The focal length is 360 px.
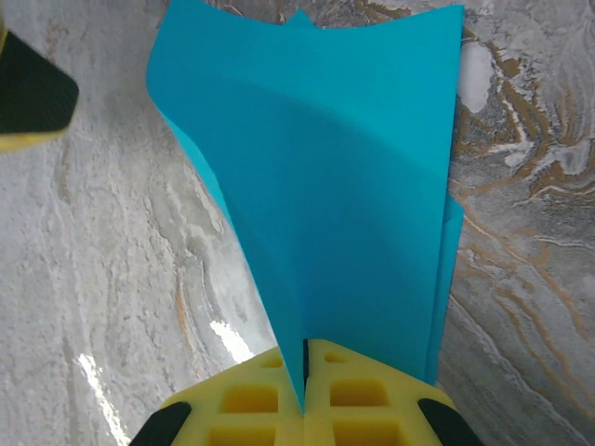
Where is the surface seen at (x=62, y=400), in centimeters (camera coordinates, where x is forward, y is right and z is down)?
(13.5, -8.9, 6.7)

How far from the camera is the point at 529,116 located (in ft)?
0.300

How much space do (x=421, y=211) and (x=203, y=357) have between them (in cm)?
8.0

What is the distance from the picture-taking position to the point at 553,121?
0.292 feet

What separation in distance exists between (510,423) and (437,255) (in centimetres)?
4.0

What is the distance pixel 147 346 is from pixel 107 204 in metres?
0.063

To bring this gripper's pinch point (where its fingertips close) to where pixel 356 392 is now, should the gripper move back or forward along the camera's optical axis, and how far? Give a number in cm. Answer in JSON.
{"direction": "back", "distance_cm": 2.2}

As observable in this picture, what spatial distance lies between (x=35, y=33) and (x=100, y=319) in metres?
0.184

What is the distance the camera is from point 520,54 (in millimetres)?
96

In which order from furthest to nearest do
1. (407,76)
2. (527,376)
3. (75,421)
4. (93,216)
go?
(93,216)
(75,421)
(407,76)
(527,376)

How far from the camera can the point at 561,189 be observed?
0.279 ft

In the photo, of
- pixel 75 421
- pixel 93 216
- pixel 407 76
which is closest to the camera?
pixel 407 76

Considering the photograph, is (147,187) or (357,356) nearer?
(357,356)

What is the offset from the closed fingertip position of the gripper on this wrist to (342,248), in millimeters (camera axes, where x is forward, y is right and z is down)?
(7, 11, -28)

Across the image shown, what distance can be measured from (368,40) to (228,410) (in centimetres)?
10.7

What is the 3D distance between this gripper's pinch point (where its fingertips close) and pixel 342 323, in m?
0.014

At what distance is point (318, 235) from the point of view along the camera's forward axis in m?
0.104

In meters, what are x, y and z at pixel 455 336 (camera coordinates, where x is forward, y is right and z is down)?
(0.087, 0.038, 0.027)

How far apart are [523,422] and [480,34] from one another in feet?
0.326

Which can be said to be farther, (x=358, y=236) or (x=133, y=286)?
(x=133, y=286)

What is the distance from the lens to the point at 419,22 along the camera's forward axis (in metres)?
0.106

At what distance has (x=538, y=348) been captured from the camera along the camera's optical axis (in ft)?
0.261

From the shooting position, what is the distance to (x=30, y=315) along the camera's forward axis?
155mm

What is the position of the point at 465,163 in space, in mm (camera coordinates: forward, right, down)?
(95, 44, -16)

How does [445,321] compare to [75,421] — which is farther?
[75,421]

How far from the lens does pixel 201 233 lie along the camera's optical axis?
4.97 inches

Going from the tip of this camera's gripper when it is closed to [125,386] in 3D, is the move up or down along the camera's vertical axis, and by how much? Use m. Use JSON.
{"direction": "down", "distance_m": 0.021}
